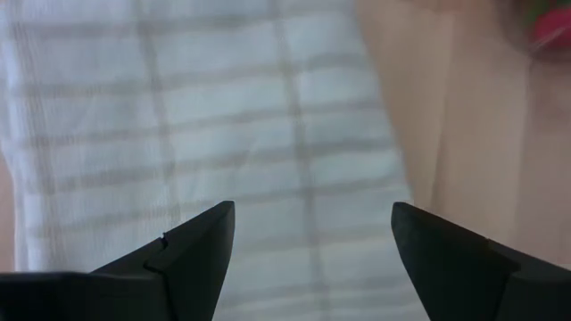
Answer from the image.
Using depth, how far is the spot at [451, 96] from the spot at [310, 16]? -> 10 centimetres
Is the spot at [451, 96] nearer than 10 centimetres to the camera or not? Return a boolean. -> False
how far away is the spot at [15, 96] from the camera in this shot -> 12 centimetres
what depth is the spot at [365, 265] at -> 13 centimetres
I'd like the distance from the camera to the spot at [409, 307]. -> 13 centimetres
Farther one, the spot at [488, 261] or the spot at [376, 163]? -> The spot at [376, 163]
